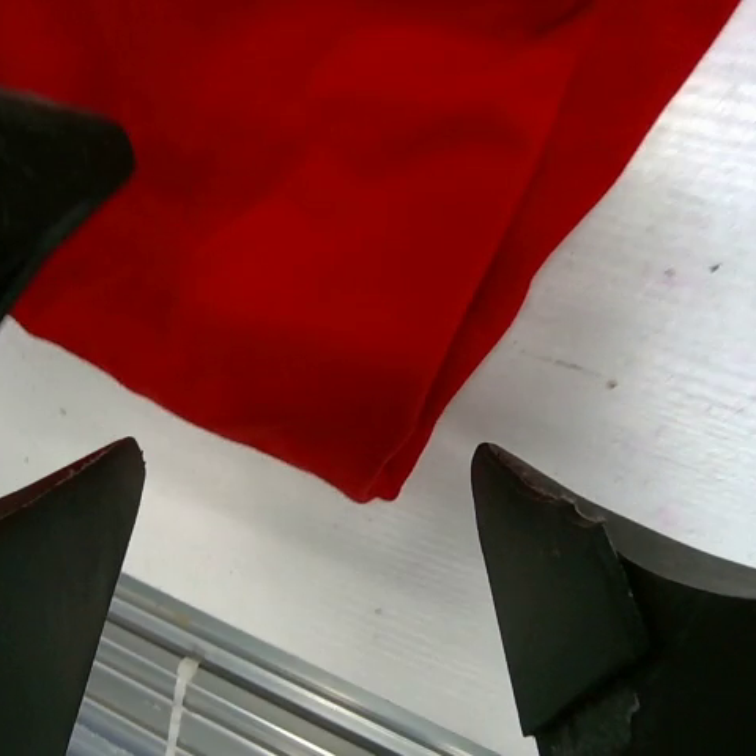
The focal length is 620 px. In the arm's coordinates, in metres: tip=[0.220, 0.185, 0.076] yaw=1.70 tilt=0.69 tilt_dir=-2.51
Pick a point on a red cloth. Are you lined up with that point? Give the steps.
Red cloth: at (364, 172)
Spot straight below the gripper: (383, 386)
Error right in the picture ≈ -0.001 m
Error up in the picture ≈ 0.067 m
Picture right, in the arm's axes = (cos(yaw), sin(yaw)) = (cos(1.70), sin(1.70)) = (-0.129, 0.992)
Picture up, in the arm's axes = (-sin(yaw), cos(yaw)) = (-0.992, -0.129)
Move = error right * picture right + error up * picture up = -0.001 * (-0.129, 0.992) + 0.067 * (-0.992, -0.129) = (-0.066, -0.010) m
Goal = tip + move = (0.220, 0.185) + (-0.066, -0.010) = (0.154, 0.175) m
Distance to move = sqrt((-0.066)^2 + (-0.010)^2) = 0.067 m
Lined up (within 0.02 m)? 0.067 >= 0.02, so no
